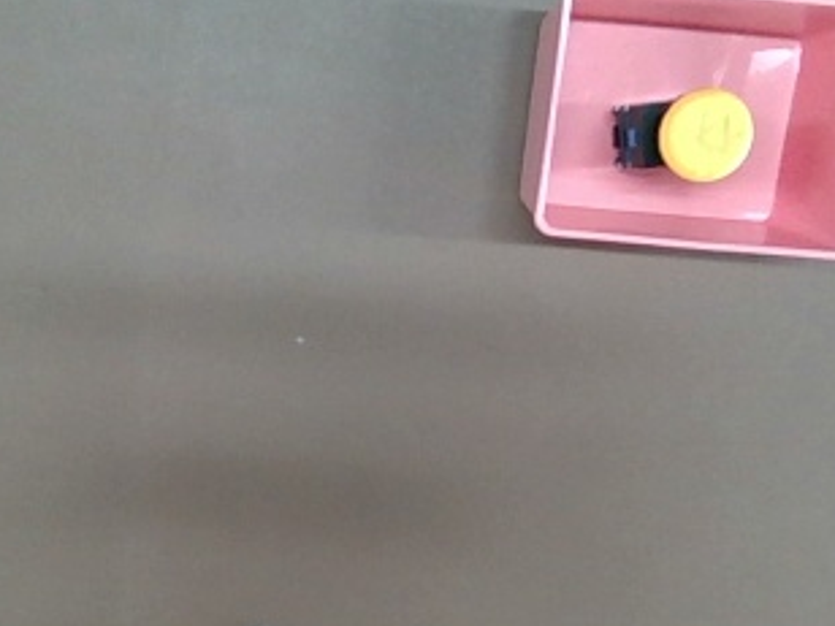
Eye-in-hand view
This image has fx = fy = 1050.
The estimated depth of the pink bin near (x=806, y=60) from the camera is 50 centimeters.
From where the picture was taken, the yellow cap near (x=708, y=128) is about 44 centimeters away.
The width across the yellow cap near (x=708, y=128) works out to 4 centimeters.
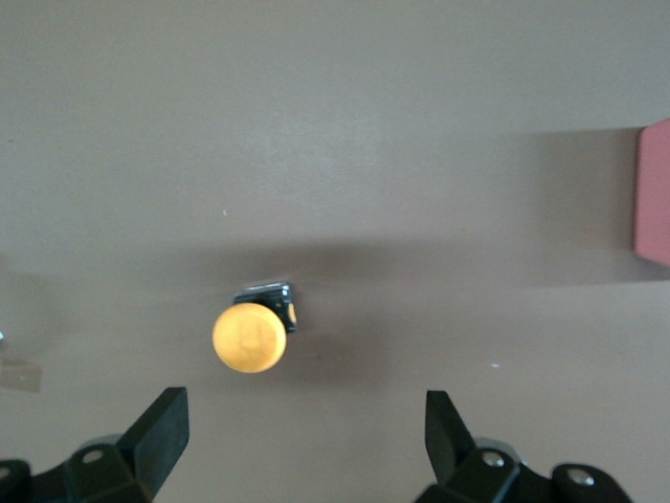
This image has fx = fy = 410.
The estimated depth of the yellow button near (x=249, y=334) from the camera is 22 centimeters.
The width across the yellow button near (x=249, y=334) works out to 4 centimeters.
